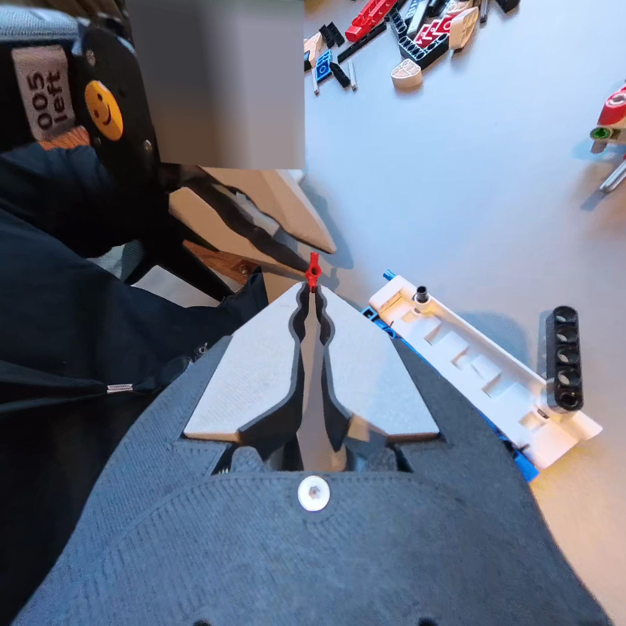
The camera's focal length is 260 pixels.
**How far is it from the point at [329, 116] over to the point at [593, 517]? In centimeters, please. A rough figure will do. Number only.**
30

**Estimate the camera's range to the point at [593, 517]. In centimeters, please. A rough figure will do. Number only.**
9

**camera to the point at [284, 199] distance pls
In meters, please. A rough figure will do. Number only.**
0.13

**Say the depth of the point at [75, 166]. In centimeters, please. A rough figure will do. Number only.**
27

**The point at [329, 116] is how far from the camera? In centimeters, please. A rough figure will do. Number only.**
24

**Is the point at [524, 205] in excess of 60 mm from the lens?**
Yes.

